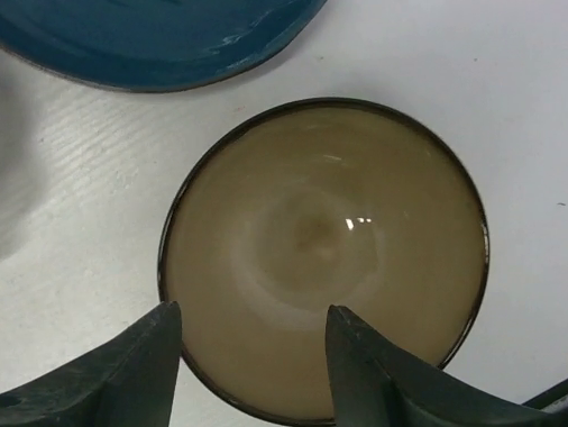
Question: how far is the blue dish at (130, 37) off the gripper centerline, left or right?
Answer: 2.0 inches left

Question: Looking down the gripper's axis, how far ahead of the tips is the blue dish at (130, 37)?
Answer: 4.4 inches

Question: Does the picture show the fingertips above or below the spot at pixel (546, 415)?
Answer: above

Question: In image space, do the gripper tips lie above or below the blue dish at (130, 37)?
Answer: below

